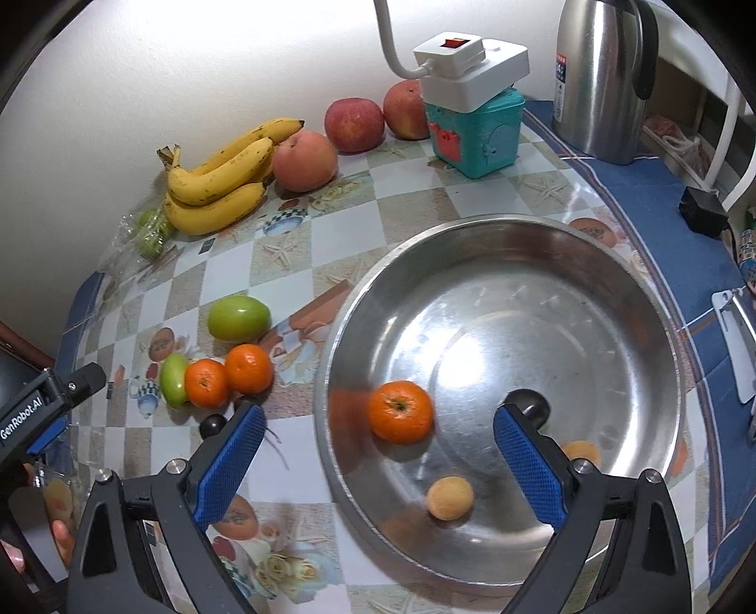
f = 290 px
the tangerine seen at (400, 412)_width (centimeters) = 3.7
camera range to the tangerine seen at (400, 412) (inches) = 5.8
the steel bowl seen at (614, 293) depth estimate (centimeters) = 15.1
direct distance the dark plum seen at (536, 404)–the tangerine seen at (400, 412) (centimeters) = 7.5
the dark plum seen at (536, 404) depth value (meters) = 0.135
